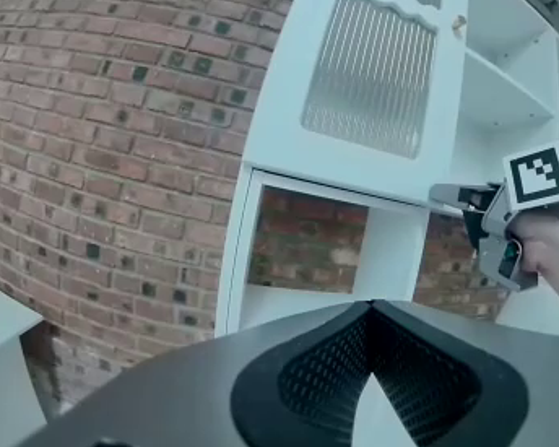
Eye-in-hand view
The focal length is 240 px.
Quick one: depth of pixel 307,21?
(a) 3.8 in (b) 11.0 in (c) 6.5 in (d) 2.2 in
(b) 11.0 in
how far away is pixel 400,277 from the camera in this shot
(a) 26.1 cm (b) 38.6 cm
(b) 38.6 cm
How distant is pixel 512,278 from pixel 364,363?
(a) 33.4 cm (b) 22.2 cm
(b) 22.2 cm
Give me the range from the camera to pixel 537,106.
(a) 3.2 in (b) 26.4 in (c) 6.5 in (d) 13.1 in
(d) 13.1 in
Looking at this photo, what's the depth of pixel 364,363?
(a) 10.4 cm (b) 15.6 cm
(a) 10.4 cm
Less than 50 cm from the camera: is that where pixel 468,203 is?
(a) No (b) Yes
(b) Yes
